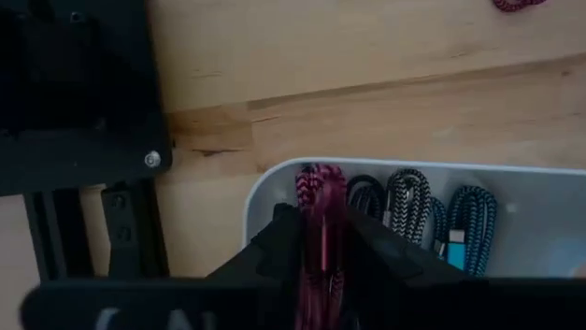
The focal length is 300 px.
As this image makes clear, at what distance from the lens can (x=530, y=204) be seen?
0.184 metres

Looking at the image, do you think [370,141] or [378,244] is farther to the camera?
[370,141]

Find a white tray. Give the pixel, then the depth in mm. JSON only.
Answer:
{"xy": [267, 184], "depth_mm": 200}

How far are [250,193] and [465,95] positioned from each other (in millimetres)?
148

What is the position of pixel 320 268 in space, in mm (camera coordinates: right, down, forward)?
(8, 32, 93)

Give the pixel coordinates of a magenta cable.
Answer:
[320,187]

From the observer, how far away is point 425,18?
18.1 centimetres

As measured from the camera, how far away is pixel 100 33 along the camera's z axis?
0.583 feet

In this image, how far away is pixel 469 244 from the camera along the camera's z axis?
181 millimetres

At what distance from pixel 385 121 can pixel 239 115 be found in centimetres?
9.3

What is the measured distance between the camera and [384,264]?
6.6 centimetres

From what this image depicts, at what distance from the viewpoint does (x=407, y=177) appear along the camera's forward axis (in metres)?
0.187

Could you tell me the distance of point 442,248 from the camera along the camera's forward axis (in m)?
0.186

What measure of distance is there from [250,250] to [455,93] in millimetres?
170

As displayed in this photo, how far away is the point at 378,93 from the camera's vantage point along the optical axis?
0.617 feet

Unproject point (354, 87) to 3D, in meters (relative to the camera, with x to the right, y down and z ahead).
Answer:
(0.039, -0.049, 0.189)

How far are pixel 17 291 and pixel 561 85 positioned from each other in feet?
1.289
